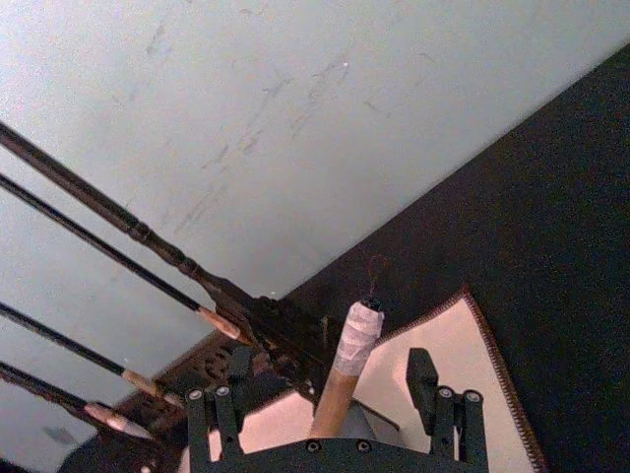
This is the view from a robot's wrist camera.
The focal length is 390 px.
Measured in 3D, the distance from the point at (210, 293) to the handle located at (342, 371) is 14.6 cm.
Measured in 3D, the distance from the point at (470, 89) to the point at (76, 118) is 37.9 cm.
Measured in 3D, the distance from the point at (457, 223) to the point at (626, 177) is 12.3 cm.
